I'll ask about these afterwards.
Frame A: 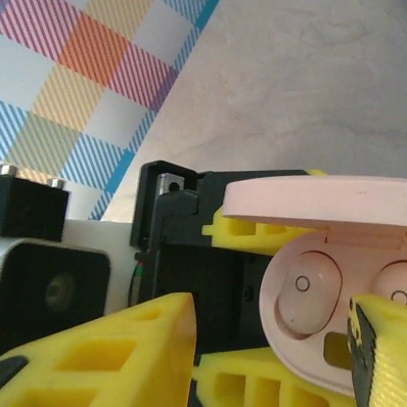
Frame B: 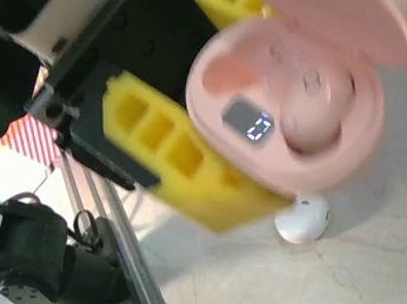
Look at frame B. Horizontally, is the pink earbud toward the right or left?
right
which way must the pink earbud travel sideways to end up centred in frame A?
left
